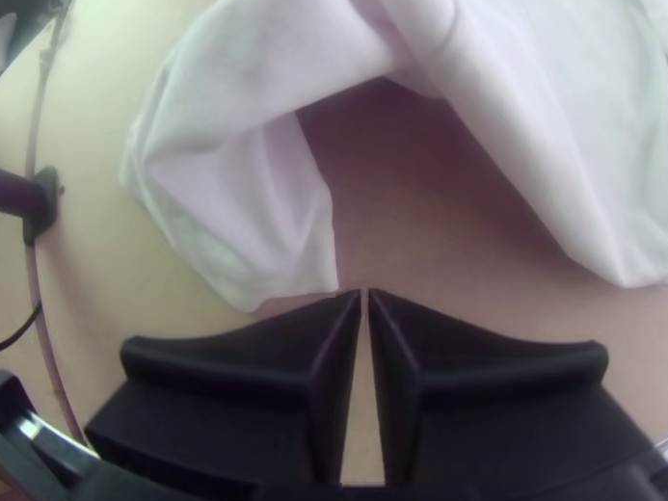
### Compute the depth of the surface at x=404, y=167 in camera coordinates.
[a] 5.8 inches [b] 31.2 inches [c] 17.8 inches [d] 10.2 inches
a

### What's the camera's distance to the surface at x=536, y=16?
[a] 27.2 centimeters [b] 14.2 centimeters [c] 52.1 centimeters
b

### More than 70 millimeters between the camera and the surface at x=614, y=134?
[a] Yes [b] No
a

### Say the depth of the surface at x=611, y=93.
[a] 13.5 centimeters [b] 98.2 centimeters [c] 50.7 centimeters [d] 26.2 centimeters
a

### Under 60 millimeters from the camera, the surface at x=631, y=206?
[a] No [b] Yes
a

